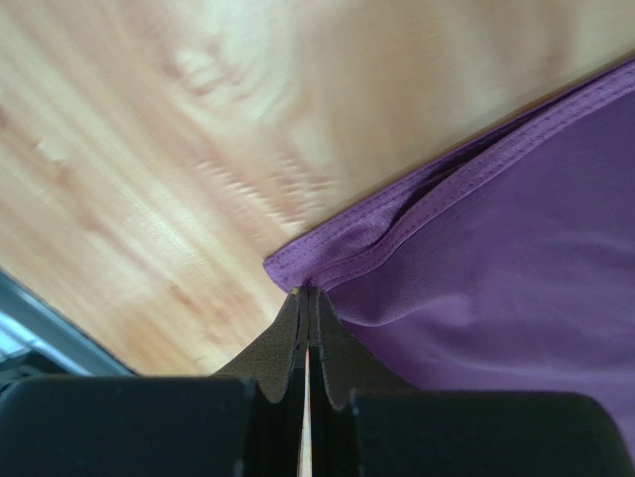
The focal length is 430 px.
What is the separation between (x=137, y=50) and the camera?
0.13 m

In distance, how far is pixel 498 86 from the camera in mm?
122

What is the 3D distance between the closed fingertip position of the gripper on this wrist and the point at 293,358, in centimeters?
6.3

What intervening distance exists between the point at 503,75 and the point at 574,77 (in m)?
0.02

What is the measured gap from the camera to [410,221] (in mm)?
155

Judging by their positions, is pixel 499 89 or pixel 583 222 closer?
pixel 499 89

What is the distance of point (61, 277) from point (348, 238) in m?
0.15

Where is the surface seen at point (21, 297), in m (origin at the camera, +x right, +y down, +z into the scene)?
(-0.167, 0.033, 0.237)

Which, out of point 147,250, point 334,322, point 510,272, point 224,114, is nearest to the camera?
point 334,322

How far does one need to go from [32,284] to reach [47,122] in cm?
11.1

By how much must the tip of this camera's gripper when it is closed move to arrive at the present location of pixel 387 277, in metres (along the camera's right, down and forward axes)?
(0.031, -0.005, 0.025)

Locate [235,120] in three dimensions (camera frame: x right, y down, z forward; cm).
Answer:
(-2.7, -3.9, 14.2)

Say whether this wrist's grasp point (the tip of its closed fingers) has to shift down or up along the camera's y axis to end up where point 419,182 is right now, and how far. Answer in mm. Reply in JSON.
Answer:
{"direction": "up", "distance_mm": 39}

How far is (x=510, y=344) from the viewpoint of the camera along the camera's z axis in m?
0.19

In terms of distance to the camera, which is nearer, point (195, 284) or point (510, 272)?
point (510, 272)

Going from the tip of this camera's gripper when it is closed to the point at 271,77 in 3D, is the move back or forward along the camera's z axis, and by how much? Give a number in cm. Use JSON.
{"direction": "back", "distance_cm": 1.8}

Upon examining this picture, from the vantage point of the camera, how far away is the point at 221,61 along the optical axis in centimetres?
13.0

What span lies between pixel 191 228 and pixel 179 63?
68 millimetres

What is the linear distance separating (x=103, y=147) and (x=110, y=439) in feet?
0.50

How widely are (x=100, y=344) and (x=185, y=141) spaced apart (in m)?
0.17

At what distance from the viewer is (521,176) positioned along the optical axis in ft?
0.45

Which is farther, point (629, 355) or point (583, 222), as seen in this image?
point (629, 355)

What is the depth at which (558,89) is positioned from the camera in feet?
0.39

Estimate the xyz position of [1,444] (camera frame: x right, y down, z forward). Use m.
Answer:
(-0.022, 0.015, 0.029)

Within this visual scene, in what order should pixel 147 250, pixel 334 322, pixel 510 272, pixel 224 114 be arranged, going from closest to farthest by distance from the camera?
pixel 334 322, pixel 224 114, pixel 510 272, pixel 147 250

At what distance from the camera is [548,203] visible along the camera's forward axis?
0.468 feet

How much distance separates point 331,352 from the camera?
9.0 cm
